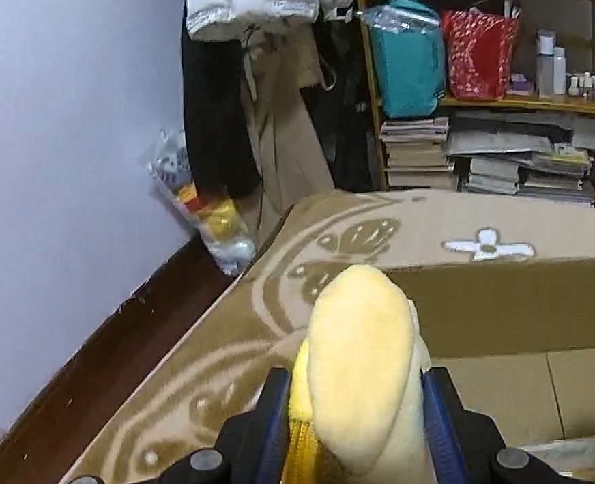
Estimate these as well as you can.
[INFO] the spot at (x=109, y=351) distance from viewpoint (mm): 1120
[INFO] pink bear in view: NO
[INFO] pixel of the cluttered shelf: (x=488, y=52)
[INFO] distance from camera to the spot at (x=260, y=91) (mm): 1074
